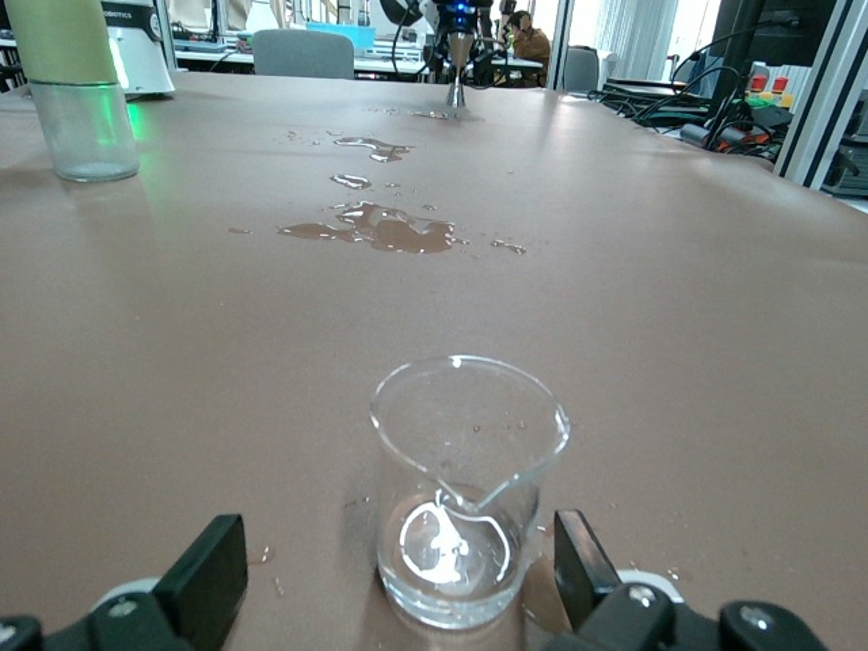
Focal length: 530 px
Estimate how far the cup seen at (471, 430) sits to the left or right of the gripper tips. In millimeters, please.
26 mm right

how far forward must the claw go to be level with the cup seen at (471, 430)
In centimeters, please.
roughly 6.0 cm

